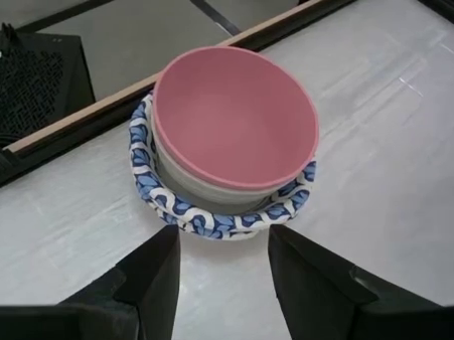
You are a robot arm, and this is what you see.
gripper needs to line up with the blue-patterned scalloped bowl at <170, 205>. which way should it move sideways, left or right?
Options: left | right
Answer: left
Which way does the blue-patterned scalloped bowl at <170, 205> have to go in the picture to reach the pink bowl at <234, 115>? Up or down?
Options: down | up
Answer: up
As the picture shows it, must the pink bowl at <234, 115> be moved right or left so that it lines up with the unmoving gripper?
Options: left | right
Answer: left
